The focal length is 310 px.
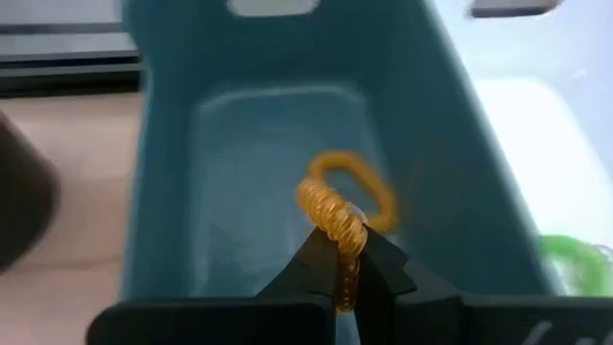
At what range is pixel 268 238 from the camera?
6.77 inches

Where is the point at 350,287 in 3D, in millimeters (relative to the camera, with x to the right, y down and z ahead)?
(11, 31, 85)

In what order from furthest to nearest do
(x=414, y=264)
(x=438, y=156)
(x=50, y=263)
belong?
(x=50, y=263) → (x=438, y=156) → (x=414, y=264)

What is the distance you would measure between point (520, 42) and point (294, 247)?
193mm

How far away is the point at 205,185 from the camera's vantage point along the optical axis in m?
0.182

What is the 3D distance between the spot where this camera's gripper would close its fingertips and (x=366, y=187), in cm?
7.9

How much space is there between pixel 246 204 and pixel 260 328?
147mm

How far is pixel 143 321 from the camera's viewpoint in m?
0.035

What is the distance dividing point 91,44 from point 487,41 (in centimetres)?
26.1

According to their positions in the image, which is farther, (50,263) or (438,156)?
(50,263)

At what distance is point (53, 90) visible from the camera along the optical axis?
0.202m

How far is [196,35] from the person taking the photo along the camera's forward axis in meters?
0.166

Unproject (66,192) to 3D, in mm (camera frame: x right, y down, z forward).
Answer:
(-141, 10, 179)

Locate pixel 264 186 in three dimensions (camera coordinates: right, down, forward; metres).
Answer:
(-0.026, 0.006, 0.185)

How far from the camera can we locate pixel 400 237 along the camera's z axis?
170 millimetres

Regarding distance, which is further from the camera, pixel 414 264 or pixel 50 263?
pixel 50 263

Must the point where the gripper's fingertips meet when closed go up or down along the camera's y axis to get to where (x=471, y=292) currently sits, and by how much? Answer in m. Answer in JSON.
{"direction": "down", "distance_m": 0.026}

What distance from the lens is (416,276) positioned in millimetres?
65

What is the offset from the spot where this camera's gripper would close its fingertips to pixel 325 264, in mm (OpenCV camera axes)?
(-6, 1, -38)

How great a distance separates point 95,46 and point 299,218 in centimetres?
18.2

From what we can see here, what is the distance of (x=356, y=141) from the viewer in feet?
0.658

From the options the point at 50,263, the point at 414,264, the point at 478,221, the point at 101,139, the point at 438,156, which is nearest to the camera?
the point at 414,264

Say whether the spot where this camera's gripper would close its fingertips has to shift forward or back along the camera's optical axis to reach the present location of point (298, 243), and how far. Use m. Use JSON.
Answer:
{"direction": "forward", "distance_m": 0.062}

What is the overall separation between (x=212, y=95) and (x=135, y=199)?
9.7cm

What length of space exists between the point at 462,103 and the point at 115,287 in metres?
0.186

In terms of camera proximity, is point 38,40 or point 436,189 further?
point 38,40

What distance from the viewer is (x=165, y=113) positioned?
160 millimetres
